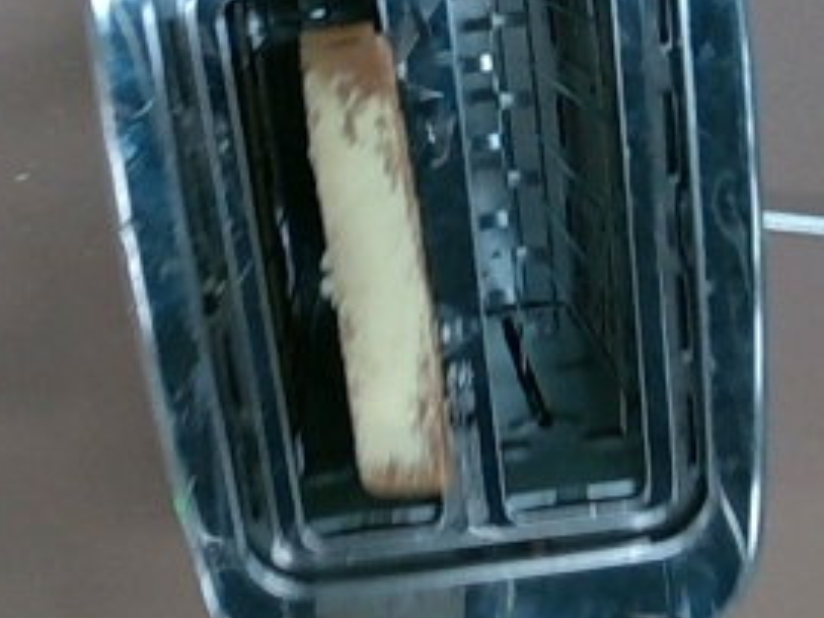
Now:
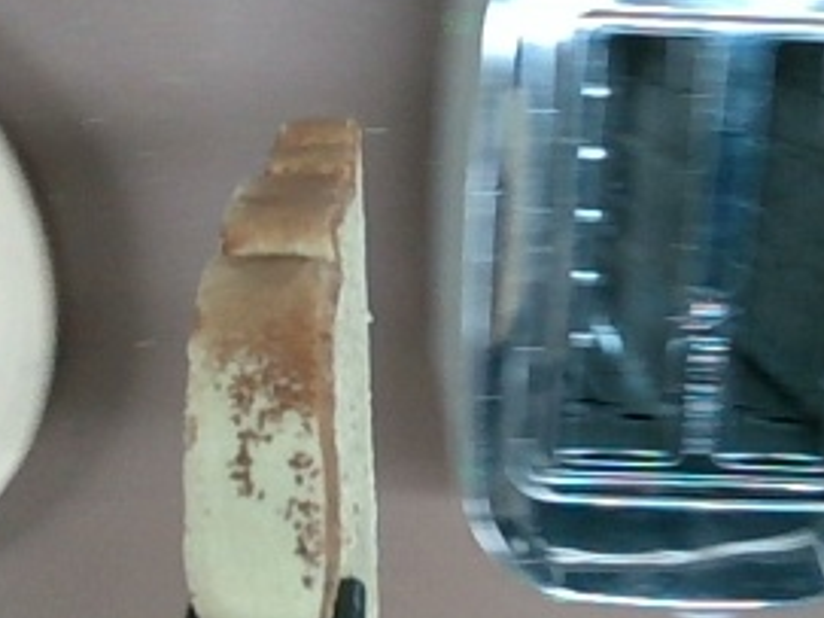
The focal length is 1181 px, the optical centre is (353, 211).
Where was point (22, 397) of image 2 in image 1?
out of view
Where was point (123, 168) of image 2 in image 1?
out of view
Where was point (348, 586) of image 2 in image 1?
on the gripper
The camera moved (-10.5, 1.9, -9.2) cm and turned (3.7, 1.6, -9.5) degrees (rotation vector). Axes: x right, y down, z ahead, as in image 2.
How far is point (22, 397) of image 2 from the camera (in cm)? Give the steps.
In image 1: out of view, so can't triangulate
Estimated depth ≈ 53.1 cm
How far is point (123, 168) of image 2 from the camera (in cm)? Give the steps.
In image 1: out of view, so can't triangulate
Estimated depth ≈ 55.0 cm
